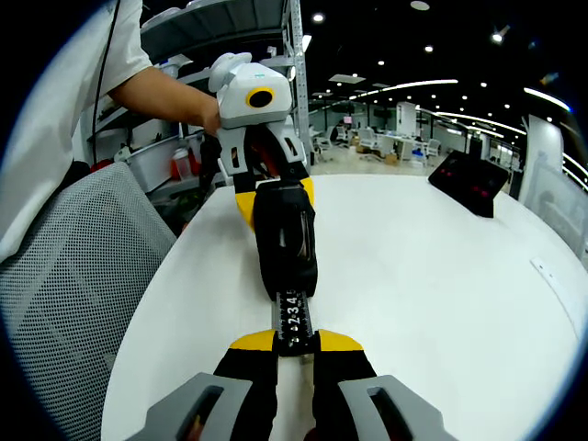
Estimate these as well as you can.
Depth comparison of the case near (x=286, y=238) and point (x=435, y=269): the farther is point (x=435, y=269).
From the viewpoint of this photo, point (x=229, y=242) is 0.256 m away.
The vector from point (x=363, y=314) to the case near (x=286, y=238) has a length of 0.089 m.
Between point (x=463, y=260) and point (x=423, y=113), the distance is 6.324 m.
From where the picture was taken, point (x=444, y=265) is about 0.171 m away.
